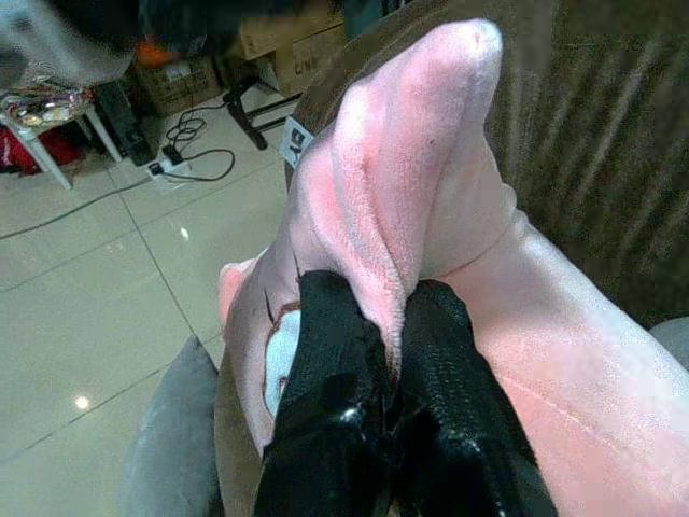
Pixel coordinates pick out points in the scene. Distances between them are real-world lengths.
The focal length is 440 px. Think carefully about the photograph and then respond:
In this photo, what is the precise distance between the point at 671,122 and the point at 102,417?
111.7 cm

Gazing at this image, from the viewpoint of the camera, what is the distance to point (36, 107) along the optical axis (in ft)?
4.434

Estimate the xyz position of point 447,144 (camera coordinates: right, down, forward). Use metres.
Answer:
(0.016, -0.018, 0.070)

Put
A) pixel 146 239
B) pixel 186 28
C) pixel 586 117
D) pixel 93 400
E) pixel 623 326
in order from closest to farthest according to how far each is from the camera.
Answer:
pixel 186 28
pixel 623 326
pixel 586 117
pixel 93 400
pixel 146 239

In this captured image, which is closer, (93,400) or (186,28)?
(186,28)

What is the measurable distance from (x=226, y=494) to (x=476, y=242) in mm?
480

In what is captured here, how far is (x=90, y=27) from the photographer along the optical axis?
106 mm

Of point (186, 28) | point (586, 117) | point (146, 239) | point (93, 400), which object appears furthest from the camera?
point (146, 239)

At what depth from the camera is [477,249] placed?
0.109m

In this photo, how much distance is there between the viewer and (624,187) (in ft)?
1.567

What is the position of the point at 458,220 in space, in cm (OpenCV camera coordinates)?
(2.3, -0.7, 9.1)

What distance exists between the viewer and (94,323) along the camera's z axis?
3.686ft

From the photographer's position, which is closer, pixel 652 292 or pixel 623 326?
pixel 623 326

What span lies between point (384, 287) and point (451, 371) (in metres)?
0.018

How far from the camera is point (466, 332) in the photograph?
7.1 centimetres

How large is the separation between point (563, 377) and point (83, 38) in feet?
0.482

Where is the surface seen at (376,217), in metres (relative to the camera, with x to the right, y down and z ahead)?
(0.005, -0.007, 0.075)

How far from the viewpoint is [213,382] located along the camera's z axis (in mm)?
603

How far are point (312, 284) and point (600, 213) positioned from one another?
1.710ft

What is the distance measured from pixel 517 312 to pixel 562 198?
47.7 centimetres

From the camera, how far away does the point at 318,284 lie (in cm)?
8.2

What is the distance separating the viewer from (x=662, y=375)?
0.116 meters

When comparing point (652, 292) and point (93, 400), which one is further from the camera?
point (93, 400)
